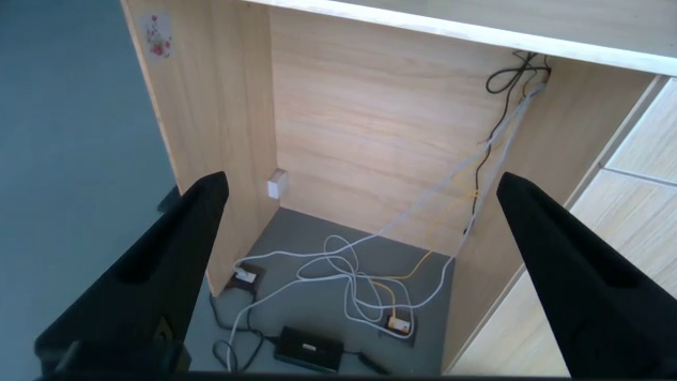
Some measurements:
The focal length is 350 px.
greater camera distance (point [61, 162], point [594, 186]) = Point [61, 162]
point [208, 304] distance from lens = 1.1 m
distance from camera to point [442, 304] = 1.2 m
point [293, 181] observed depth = 1.3 m
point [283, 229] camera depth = 1.4 m
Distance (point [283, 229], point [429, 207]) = 0.6 m
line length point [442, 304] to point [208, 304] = 0.8 m
